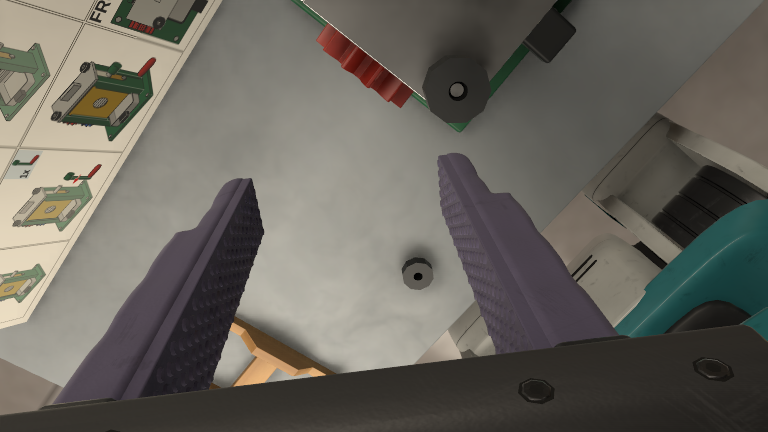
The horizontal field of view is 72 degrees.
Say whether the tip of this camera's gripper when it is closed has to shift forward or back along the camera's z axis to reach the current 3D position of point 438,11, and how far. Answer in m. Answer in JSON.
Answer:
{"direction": "forward", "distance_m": 0.029}

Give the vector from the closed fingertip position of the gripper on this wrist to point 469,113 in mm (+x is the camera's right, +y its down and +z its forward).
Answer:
(53, -38, 32)

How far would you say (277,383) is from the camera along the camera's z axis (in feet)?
0.256

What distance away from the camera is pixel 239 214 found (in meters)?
0.178

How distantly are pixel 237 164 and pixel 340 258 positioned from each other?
129mm

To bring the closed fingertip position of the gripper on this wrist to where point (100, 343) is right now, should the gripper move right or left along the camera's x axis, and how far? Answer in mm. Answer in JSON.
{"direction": "left", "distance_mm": 46}

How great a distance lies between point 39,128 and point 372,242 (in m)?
0.276

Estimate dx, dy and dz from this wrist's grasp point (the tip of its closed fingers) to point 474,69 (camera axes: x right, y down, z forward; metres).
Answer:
(0.054, -0.056, 0.025)

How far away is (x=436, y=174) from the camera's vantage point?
47.3cm

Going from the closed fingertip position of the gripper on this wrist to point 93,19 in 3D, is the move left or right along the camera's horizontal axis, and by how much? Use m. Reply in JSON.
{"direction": "left", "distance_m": 0.169}

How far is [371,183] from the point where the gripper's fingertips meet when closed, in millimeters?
267

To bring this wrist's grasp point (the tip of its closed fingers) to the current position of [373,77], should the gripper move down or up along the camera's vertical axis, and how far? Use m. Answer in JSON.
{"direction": "up", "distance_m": 0.063}

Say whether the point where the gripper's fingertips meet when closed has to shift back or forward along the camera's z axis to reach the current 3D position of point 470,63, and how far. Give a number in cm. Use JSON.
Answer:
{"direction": "forward", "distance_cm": 2.3}

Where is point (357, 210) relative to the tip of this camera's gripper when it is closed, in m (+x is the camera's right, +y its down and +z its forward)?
(-0.011, 0.003, 0.276)

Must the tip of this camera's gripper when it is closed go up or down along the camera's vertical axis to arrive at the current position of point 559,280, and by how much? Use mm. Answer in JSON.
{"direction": "down", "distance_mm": 22}

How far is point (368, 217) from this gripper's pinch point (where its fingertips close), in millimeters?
279

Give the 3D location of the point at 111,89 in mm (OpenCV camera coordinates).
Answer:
(-197, -92, 382)

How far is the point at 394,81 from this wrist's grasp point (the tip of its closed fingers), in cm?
9.7

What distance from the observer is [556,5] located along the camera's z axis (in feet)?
1.344

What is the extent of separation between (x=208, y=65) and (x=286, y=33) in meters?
0.069
